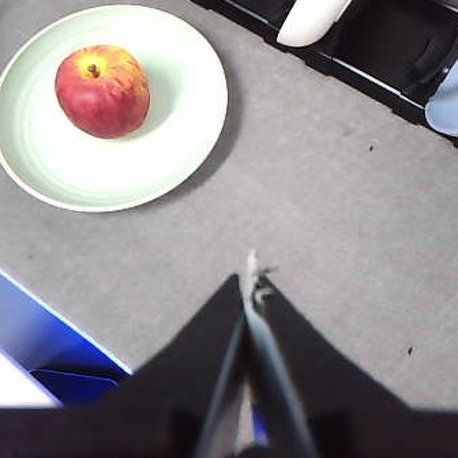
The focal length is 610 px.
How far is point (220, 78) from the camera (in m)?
0.53
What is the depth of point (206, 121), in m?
0.52
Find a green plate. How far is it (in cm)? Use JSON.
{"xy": [79, 172], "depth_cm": 51.0}
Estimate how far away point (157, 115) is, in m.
0.53
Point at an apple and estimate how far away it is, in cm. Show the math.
Location: (100, 85)
Endpoints: (81, 47), (125, 134)
Span in pixels = √((125 - 81)² + (134 - 47)²) = 97 px
Actual span ≈ 7.6 cm
Depth = focal length × actual span / span in pixels = 610 × 7.6 / 97 = 47.8 cm
